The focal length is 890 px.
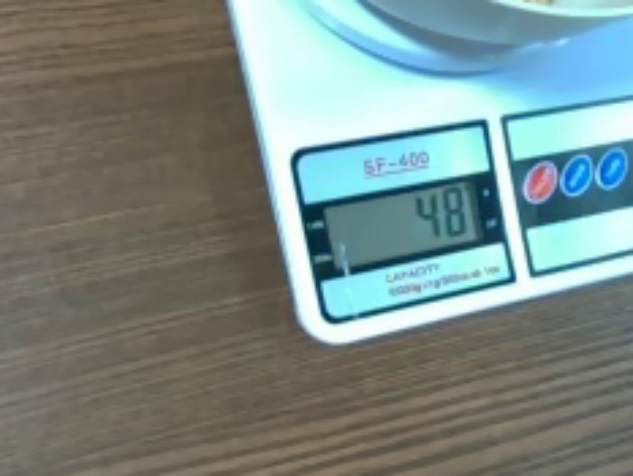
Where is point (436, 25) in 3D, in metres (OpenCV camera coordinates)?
(0.034, -0.059, 0.247)

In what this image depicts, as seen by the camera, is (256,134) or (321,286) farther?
(256,134)

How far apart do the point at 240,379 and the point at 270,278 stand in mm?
34

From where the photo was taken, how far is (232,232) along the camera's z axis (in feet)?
0.96

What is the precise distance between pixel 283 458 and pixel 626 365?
0.420ft

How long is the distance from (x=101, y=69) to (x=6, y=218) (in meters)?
0.06

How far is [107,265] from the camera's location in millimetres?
284

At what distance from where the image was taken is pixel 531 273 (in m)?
0.29

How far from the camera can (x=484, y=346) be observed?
0.30m

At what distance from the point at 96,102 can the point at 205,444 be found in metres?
0.11

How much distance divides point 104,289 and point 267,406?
0.06 meters

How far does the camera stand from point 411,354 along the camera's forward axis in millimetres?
296

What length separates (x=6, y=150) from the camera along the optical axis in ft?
0.93

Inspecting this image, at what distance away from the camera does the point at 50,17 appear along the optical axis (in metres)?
0.29

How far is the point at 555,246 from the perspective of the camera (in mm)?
296

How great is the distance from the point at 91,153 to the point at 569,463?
0.19 metres

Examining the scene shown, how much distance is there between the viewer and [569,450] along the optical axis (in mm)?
300

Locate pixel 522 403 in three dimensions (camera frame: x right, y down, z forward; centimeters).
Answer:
(7.3, 5.8, 30.0)

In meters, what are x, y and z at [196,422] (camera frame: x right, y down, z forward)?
(-0.036, 0.058, 0.280)
